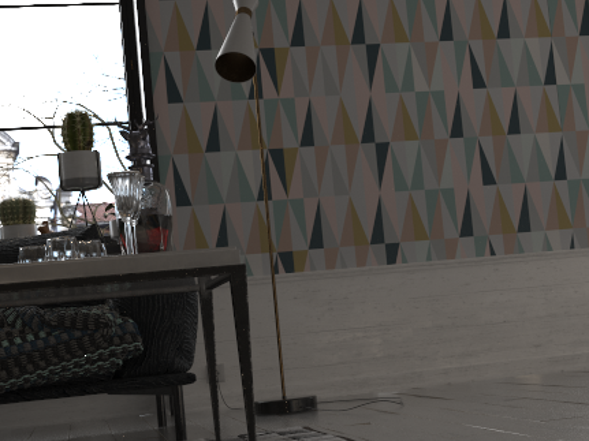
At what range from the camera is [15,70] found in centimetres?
3638

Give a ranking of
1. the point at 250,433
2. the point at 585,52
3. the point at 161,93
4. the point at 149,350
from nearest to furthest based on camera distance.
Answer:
the point at 250,433 → the point at 149,350 → the point at 161,93 → the point at 585,52

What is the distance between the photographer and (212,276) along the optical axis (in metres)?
2.89

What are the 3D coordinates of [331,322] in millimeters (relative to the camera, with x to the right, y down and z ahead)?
(176, 484, 5707)

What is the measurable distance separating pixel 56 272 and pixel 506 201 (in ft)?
12.0

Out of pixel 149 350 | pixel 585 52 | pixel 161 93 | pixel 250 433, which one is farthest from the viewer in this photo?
pixel 585 52

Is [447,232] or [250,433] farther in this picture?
[447,232]

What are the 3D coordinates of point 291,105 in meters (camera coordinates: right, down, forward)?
(-0.01, -0.55, 5.79)

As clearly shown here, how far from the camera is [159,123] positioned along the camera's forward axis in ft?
18.6

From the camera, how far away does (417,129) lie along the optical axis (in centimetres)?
589

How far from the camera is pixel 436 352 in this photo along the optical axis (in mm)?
5780

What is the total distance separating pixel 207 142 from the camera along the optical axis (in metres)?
5.70

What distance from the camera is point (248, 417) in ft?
8.70

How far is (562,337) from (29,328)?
9.79 feet

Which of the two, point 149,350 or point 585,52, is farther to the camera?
point 585,52

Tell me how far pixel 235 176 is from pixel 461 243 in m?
1.15

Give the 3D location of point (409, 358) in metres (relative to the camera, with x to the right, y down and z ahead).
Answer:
(0.55, 0.66, 5.75)

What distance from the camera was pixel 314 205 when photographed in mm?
5761

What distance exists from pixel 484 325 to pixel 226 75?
1930 millimetres

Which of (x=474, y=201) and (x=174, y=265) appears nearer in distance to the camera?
(x=174, y=265)

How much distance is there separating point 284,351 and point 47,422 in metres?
1.15

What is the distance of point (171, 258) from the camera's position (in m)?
2.66

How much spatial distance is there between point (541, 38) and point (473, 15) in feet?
1.23
